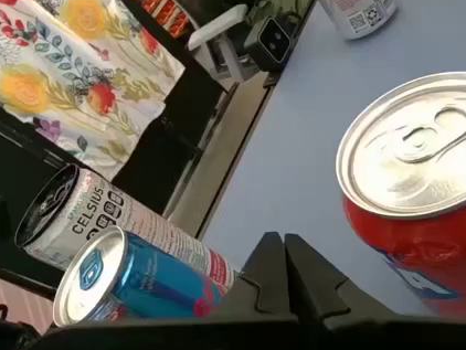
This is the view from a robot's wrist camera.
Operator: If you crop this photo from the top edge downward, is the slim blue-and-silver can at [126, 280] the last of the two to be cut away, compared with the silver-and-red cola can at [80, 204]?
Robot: Yes
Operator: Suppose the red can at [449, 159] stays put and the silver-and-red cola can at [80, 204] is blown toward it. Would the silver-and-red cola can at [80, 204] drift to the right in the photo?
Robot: Yes
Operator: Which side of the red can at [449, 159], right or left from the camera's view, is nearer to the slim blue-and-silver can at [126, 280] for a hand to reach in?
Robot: Left
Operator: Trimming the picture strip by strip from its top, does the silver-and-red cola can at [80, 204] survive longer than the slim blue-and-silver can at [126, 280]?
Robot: No
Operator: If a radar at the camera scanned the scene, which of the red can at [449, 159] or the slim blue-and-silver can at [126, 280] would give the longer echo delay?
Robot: The slim blue-and-silver can
